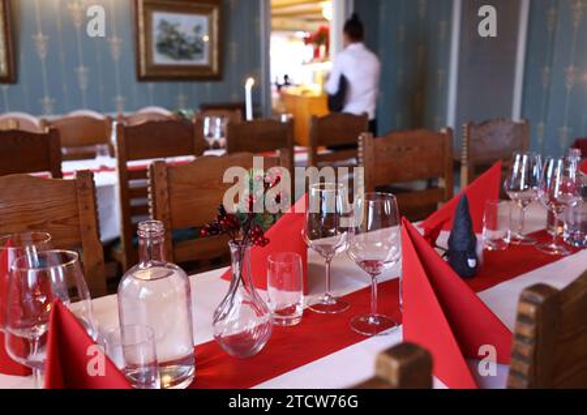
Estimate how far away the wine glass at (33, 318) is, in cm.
72.4
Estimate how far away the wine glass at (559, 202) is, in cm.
131.0
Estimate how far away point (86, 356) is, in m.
0.594
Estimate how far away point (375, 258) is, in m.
0.954
